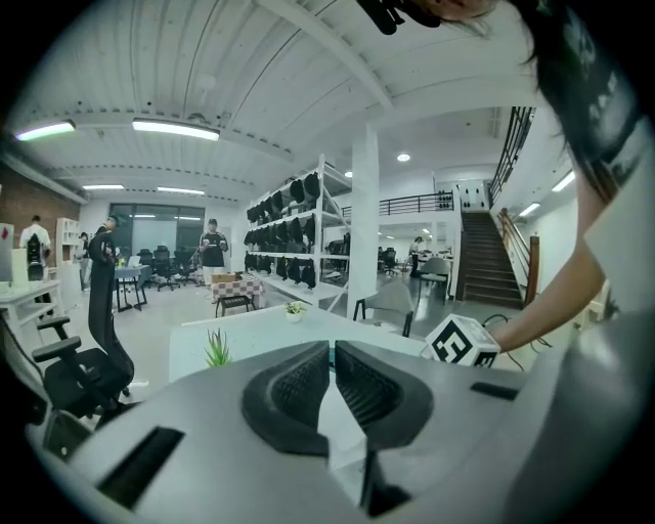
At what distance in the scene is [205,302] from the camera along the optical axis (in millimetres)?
2566

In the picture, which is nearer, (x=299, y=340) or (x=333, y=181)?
(x=299, y=340)

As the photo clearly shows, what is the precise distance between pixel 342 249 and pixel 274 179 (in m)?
2.967

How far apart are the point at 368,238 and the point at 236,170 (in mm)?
3406

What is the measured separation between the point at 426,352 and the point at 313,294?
50.90 inches

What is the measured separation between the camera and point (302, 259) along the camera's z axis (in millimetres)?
1536

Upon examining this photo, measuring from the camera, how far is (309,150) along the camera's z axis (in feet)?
7.563

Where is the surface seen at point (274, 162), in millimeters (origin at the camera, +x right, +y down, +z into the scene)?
(-1102, -2045, 2713)

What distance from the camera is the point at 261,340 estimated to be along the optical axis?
0.447 meters

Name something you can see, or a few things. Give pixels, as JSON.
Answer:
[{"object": "paper", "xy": [340, 415]}]

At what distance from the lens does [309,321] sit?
2.038 ft

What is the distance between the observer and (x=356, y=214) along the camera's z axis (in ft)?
5.329

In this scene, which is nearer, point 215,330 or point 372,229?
point 215,330

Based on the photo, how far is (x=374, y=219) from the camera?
161.0cm

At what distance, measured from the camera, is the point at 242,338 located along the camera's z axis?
441 mm

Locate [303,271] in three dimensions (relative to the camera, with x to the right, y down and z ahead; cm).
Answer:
(-24.3, 8.4, 144.2)

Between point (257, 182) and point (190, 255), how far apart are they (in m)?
3.079
